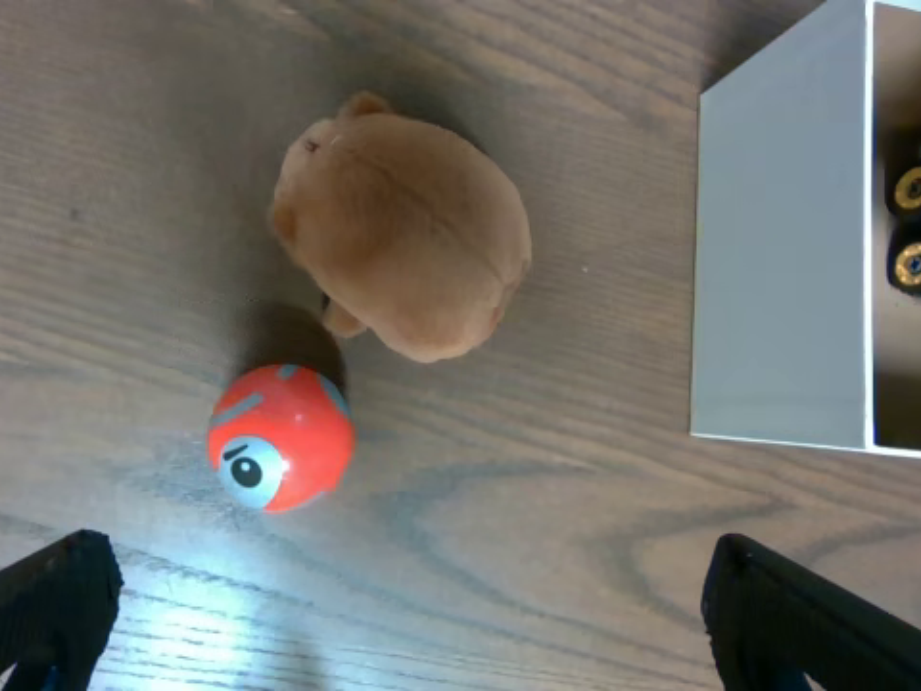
Input: If the camera image were mistakenly flipped horizontally, would the orange ball appear to the right or left of the gripper?
Output: right
Input: To carry the eye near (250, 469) over to the brown plush toy, should the arm head toward the right side of the frame?
Output: yes
Input: To blur out the orange ball for privacy, which half of the image should I blur, right or left?
Output: left
Input: From the viewpoint of someone facing the lens, which side is the eye on when compared to the brown plush toy, left or right?
Output: right
Input: Suppose the photo is turned upside down. Does the brown plush toy end up nearer the bottom than the orange ball?
Output: yes
Input: After a vertical flip (top swapped with bottom), which half of the image would the part of the box near (839, 365) be in, right or left?
Output: right
